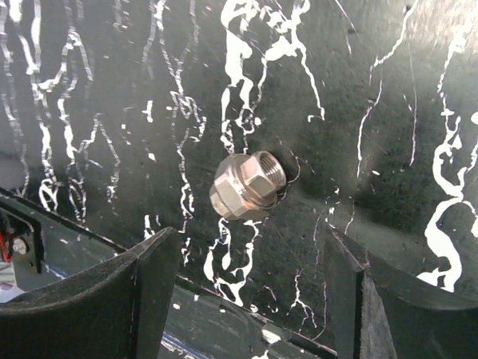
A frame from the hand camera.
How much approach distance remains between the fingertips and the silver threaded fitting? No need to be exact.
0.05 m.

